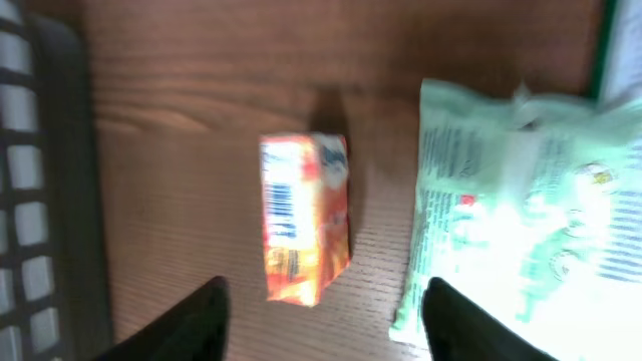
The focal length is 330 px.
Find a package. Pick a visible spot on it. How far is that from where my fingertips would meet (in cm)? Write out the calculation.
Where the fingertips would meet: at (320, 295), depth ~ 9.5 cm
Package: at (304, 158), depth ~ 12.9 cm
Forward = object depth - fingertip depth = 12.9 - 9.5 = 3.4 cm
Right of the fingertips ~ -0.7 cm
Down from the fingertips ~ -4.2 cm
Total distance = sqrt(forward**2 + right**2 + down**2) = sqrt(3.4**2 + (-0.7)**2 + (-4.2)**2) = 5.4 cm
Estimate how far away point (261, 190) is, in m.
0.204
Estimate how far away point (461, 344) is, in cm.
7.0
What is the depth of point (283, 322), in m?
0.208
